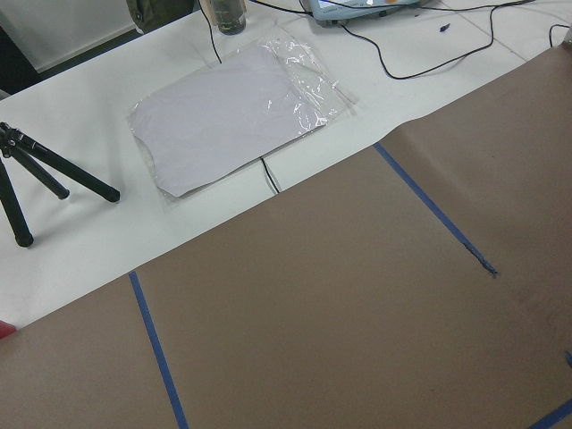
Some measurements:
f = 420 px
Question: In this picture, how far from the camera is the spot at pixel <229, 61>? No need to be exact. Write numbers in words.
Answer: ninety-three centimetres

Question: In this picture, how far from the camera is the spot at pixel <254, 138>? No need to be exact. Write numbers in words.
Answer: eighty-one centimetres

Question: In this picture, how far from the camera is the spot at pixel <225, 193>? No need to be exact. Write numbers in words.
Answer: seventy-five centimetres

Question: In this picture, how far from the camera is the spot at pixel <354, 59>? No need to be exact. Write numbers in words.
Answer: eighty-nine centimetres

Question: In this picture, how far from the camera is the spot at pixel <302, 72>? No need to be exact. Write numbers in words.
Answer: eighty-nine centimetres

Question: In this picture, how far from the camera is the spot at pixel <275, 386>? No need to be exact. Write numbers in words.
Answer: forty-eight centimetres

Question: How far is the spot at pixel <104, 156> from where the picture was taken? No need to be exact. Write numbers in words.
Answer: eighty-four centimetres

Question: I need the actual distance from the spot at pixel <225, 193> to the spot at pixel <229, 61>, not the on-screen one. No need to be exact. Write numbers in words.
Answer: thirty-six centimetres

